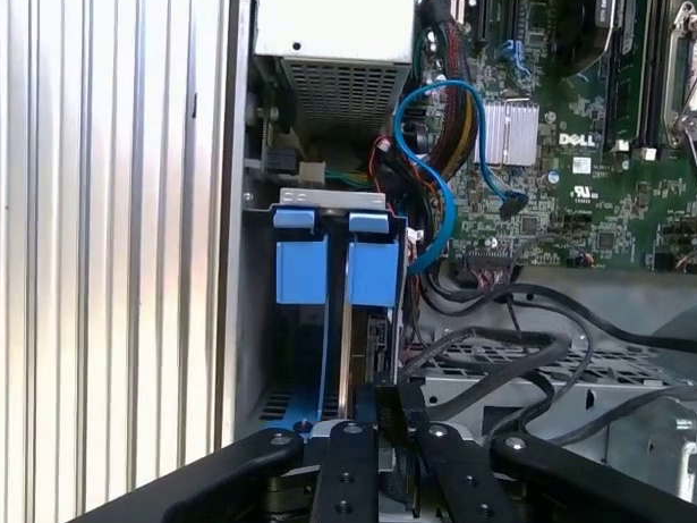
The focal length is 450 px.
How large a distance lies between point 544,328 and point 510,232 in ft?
0.261

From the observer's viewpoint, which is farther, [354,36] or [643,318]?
[643,318]

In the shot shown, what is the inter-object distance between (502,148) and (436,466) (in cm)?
26.6

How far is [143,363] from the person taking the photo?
0.352m

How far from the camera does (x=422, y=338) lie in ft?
1.084

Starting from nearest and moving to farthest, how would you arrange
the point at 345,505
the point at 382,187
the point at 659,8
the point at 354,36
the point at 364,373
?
the point at 345,505, the point at 354,36, the point at 364,373, the point at 382,187, the point at 659,8

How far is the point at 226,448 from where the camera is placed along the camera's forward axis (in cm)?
10.5

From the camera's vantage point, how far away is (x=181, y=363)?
1.154ft

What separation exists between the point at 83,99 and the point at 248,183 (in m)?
0.237

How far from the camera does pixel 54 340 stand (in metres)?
0.350

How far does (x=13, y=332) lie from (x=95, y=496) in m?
0.146

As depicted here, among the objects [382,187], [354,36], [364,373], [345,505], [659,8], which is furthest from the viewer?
[659,8]

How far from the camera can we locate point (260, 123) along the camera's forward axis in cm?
19.8

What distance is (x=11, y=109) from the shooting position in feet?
1.111

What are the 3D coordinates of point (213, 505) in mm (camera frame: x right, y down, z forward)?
(-28, 50, 92)

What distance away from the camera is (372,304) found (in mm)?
190

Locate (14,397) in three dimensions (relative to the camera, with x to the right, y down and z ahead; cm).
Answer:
(-26.6, 10.8, 35.3)

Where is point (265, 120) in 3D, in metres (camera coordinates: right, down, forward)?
(-0.037, -0.063, 0.200)

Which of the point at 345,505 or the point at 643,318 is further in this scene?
the point at 643,318

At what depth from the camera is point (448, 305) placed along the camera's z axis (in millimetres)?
335

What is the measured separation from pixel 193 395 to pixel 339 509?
0.305 metres

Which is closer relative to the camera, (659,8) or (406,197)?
(406,197)

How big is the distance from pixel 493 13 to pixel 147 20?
0.255 metres
